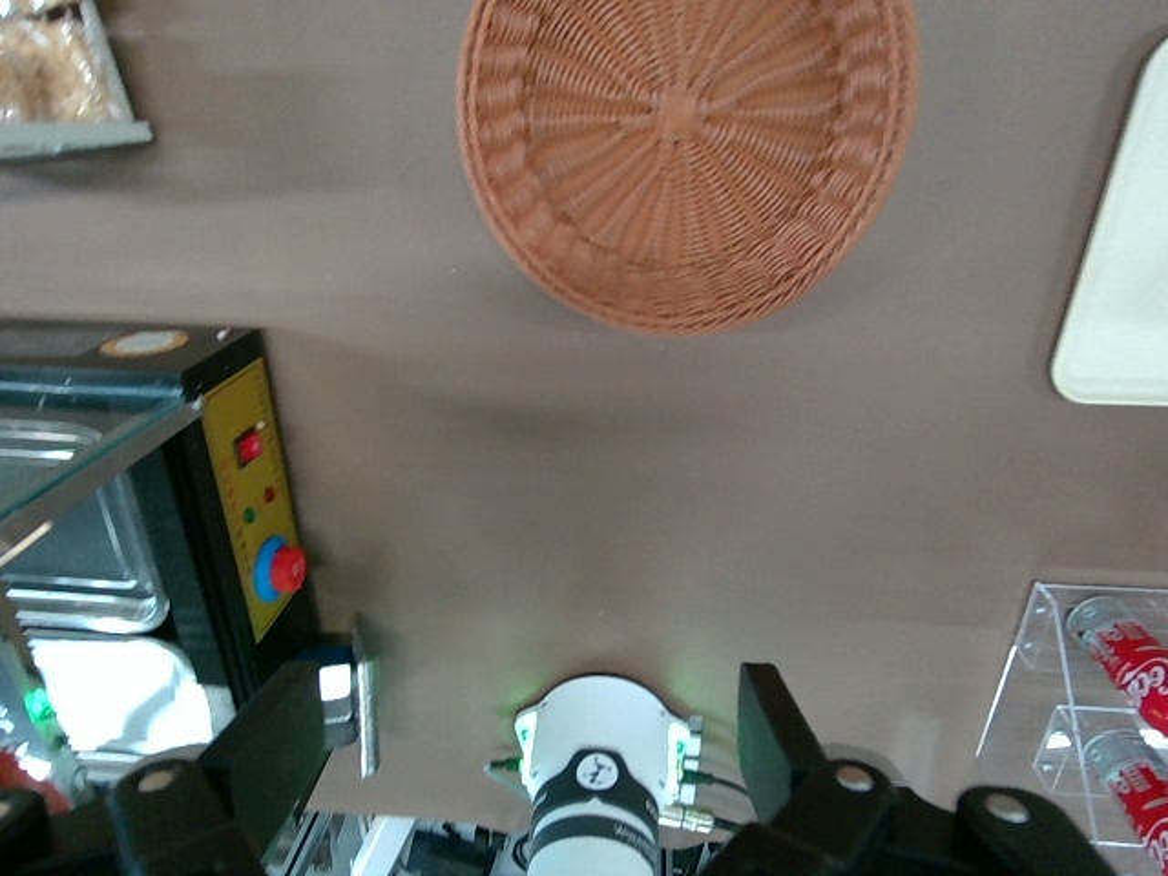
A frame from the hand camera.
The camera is 560mm above the table.
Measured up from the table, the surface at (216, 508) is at 113mm.
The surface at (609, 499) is 0mm above the table.
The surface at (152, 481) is 133mm above the table.
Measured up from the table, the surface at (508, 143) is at 27mm.
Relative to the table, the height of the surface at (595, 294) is 45mm.
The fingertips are 438mm off the table.
